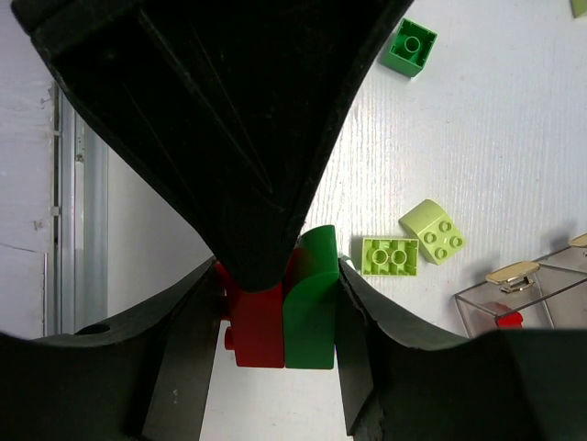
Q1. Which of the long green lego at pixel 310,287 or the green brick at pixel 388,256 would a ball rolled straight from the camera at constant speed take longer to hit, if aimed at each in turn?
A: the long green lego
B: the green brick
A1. B

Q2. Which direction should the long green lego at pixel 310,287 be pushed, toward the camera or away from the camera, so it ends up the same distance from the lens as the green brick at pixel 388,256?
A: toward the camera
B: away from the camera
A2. B

